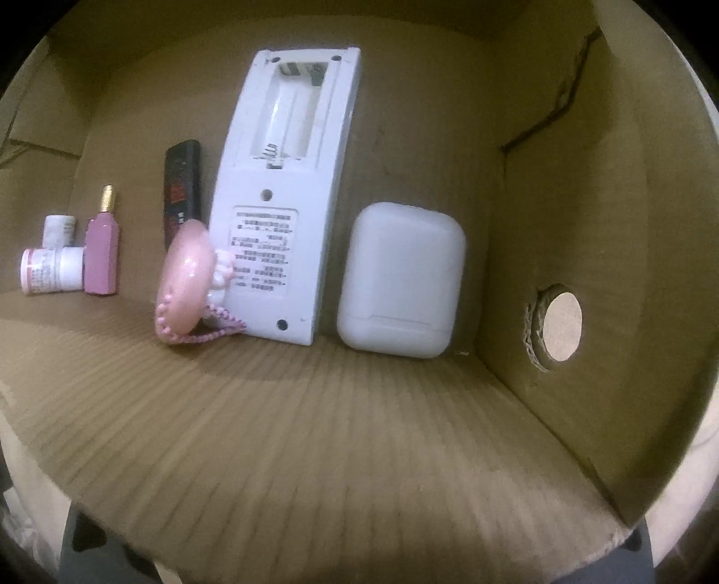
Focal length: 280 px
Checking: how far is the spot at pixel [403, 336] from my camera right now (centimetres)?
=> 9.8 centimetres.
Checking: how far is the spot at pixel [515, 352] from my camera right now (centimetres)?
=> 9.2 centimetres.
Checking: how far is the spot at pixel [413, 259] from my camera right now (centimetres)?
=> 9.4 centimetres.
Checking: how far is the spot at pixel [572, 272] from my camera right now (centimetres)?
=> 6.7 centimetres.
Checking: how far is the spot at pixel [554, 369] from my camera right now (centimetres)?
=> 7.1 centimetres.
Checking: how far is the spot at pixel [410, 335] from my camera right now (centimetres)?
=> 9.7 centimetres.
